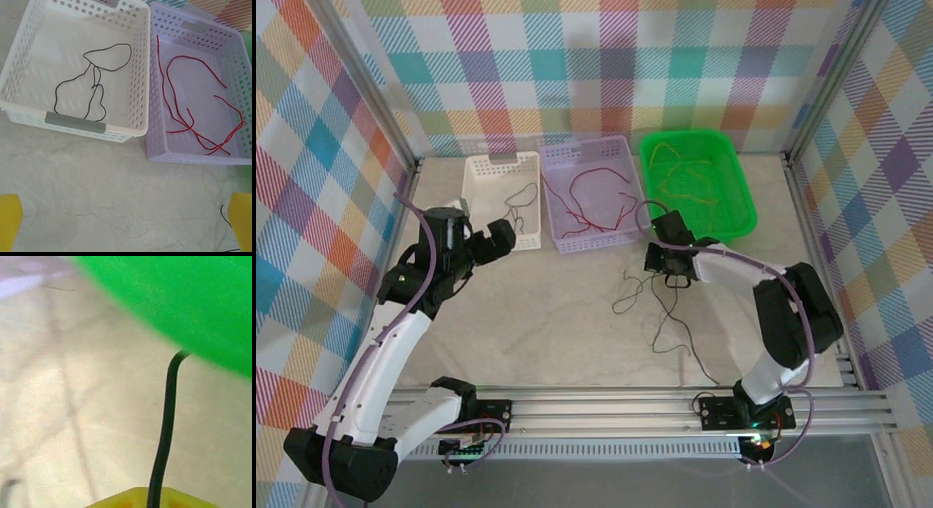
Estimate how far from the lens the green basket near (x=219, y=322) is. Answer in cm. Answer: The green basket near (x=219, y=322) sits about 4.1 cm away.
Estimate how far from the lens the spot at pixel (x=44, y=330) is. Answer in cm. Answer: The spot at pixel (x=44, y=330) sits about 15.5 cm away.
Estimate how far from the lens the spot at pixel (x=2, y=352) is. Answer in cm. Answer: The spot at pixel (x=2, y=352) sits about 16.1 cm away.
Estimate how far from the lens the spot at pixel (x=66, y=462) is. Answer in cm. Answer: The spot at pixel (x=66, y=462) sits about 15.1 cm away.
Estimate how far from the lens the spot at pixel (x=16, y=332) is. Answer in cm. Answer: The spot at pixel (x=16, y=332) sits about 15.9 cm away.
